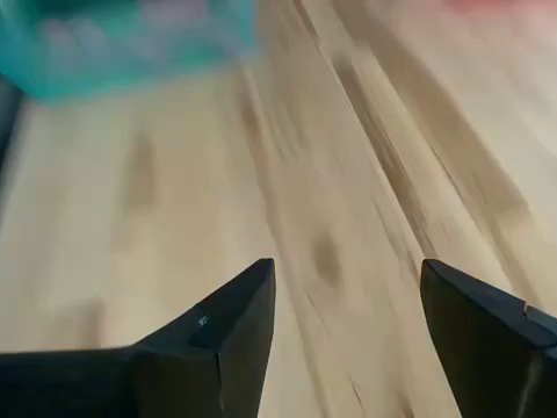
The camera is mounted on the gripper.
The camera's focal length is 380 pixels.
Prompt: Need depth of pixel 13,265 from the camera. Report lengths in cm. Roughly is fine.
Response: Maybe 31 cm.

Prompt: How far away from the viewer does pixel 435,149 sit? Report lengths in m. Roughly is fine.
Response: I'd say 0.30 m.

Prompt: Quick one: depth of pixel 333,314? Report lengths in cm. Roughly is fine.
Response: 24 cm.

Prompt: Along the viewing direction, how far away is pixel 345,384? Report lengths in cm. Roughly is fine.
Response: That's 21 cm.

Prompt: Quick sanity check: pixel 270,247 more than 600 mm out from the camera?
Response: no

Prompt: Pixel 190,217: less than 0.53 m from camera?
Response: yes

